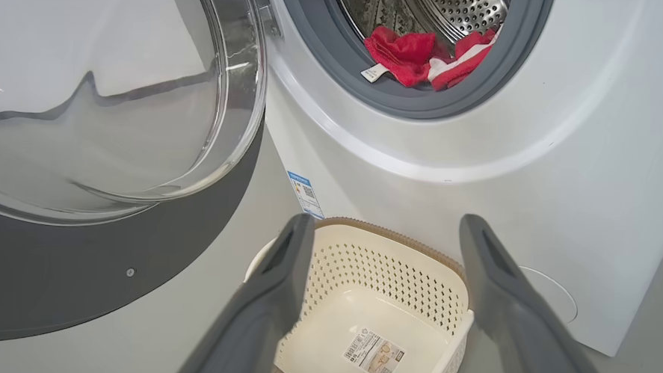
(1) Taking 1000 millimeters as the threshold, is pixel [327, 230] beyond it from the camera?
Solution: no
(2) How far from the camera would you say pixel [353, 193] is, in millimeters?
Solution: approximately 581 millimeters
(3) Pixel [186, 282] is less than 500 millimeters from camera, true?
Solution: no
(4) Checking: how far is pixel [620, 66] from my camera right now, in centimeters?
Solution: approximately 22.8 centimeters
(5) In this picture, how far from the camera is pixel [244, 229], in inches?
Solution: approximately 31.3 inches
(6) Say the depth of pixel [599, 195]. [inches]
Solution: approximately 11.5 inches
